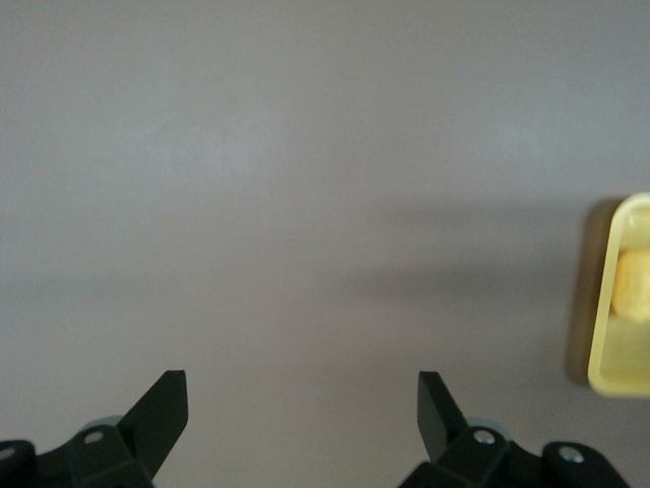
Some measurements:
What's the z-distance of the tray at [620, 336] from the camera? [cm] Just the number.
52.1
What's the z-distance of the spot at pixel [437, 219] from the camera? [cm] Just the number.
49.6
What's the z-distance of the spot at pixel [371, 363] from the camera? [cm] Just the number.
53.1
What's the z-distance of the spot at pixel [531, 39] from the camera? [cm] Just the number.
45.7
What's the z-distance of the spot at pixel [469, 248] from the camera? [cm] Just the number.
50.2
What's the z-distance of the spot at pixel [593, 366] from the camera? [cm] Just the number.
50.8
